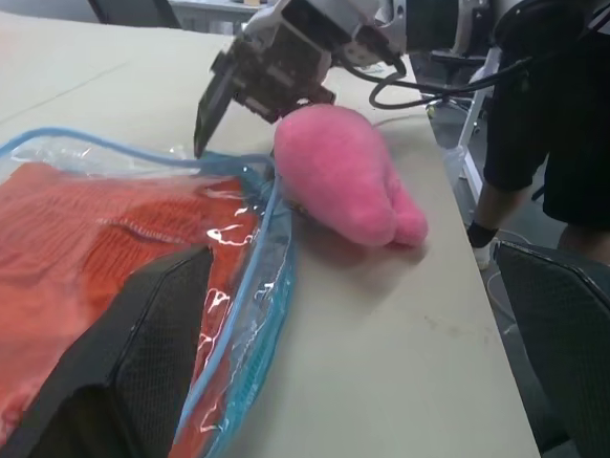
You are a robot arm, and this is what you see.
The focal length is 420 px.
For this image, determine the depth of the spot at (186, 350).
8.2 cm
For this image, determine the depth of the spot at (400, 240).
24.8 cm
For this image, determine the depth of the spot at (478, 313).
22.2 cm
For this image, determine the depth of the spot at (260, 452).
14.5 cm
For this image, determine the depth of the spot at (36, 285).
15.6 cm
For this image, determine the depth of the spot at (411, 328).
20.8 cm
